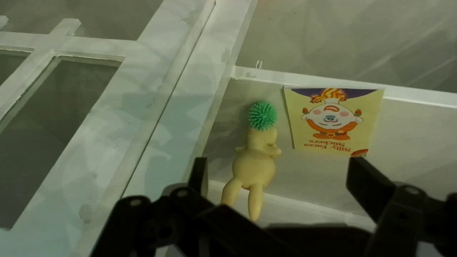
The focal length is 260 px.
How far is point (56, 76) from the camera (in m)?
0.323
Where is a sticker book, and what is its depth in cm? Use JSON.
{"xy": [332, 120], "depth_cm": 33.6}
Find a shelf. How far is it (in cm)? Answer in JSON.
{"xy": [411, 150], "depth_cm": 34.1}
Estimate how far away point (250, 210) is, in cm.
31.5
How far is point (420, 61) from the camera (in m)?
0.546
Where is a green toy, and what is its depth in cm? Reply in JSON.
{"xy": [262, 115], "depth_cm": 33.3}
